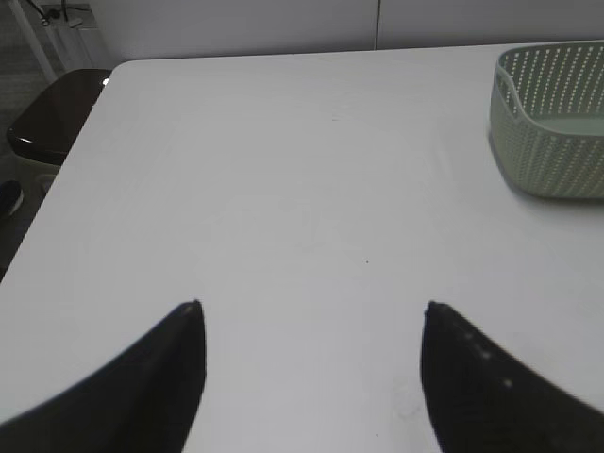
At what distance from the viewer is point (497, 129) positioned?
1.585ft

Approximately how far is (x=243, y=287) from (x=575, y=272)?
28.8 centimetres

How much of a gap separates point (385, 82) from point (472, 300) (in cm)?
34.2

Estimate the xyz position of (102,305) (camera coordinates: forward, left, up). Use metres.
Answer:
(0.394, 0.171, -0.078)

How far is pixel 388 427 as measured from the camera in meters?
0.323

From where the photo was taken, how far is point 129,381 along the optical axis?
0.081 metres

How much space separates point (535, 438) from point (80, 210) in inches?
18.85

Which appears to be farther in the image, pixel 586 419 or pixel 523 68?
pixel 523 68

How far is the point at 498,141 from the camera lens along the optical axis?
0.485 meters

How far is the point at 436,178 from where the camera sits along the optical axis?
1.620ft

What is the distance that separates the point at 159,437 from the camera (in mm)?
89

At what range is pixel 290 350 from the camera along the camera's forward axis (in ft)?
1.192

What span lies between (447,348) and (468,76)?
23.72 inches

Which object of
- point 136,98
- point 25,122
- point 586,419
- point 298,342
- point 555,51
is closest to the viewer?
point 586,419

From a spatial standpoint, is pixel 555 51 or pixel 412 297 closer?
pixel 412 297

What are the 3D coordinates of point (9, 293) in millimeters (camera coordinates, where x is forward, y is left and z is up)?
(402, 254, -68)

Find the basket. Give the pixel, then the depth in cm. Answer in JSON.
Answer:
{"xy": [552, 117], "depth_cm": 54.0}

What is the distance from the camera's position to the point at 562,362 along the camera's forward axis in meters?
0.350
